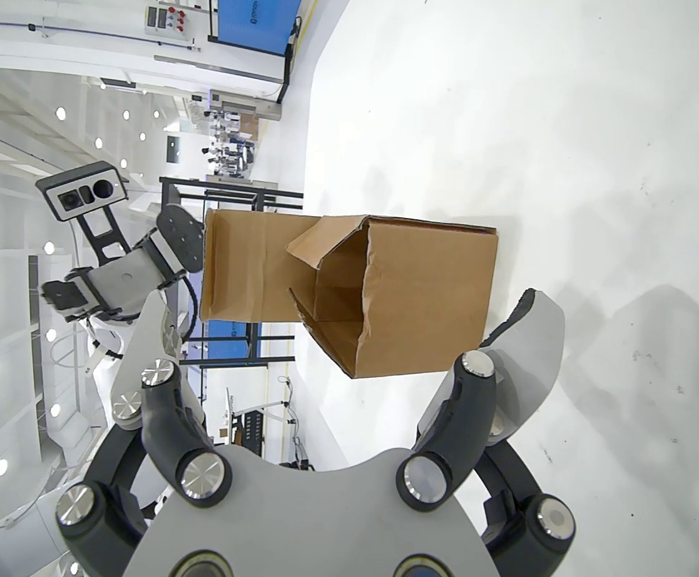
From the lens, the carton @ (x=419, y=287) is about 15.9 cm away.
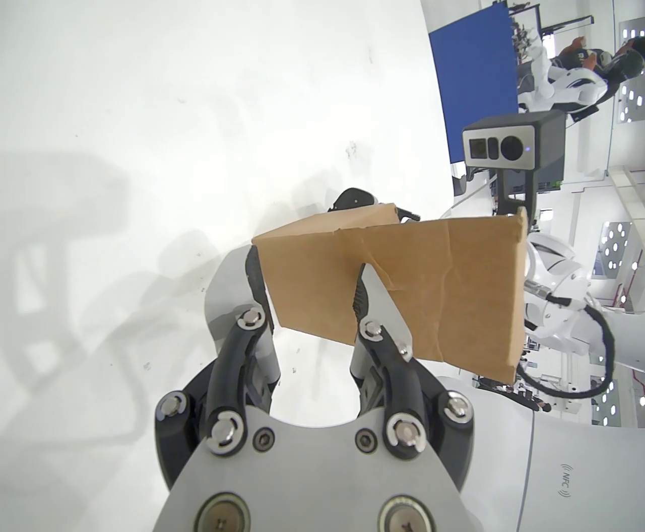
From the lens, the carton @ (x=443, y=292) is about 11.1 cm away.
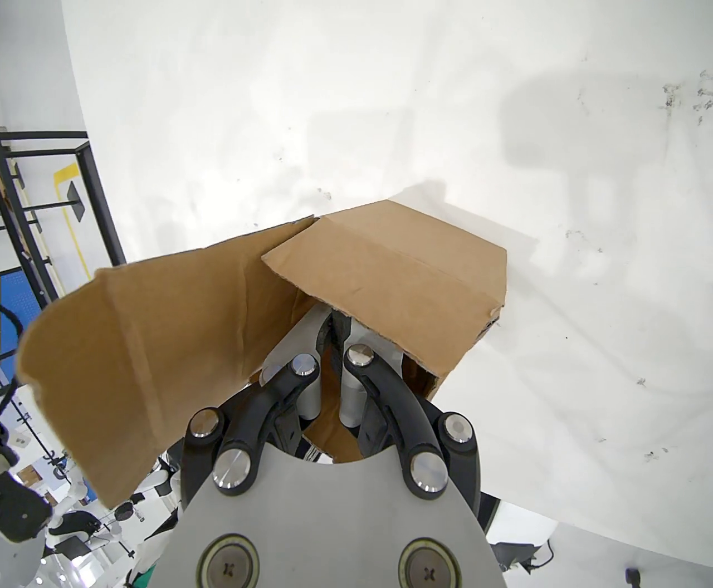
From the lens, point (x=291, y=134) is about 19.2 cm away.
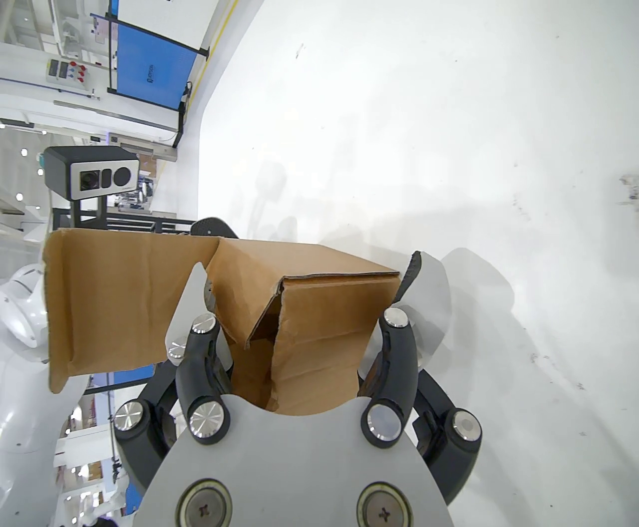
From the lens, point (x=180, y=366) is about 7.7 cm away.
